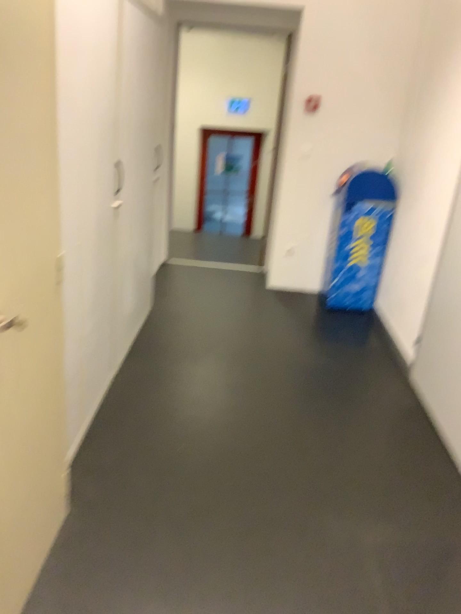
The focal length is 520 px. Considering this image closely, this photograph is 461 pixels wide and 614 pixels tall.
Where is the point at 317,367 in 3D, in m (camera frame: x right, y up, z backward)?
(0.54, -0.41, -3.17)

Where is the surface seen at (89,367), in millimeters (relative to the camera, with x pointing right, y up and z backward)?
(-617, -292, -2260)

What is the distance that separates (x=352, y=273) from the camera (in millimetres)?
3955

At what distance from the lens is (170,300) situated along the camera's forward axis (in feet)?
13.2

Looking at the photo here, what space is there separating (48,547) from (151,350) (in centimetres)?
155

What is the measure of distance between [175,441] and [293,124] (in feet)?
9.03

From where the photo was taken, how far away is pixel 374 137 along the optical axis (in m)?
3.99

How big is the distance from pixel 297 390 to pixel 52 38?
2.13 metres

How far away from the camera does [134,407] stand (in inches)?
101

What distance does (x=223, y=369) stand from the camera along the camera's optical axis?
9.91ft

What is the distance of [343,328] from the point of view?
375 centimetres

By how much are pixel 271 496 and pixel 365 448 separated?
1.96 ft

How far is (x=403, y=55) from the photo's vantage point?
12.4 feet

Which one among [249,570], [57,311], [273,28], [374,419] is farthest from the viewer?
[273,28]

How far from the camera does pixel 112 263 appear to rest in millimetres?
2535

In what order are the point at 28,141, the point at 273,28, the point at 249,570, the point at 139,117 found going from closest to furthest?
1. the point at 28,141
2. the point at 249,570
3. the point at 139,117
4. the point at 273,28

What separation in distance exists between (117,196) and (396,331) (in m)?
2.06

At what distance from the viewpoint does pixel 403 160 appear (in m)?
3.82

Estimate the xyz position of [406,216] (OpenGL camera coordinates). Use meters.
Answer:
(1.22, 0.59, -3.57)

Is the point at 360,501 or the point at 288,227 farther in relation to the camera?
the point at 288,227

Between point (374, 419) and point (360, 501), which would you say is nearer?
point (360, 501)

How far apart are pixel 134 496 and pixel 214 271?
2.95 meters
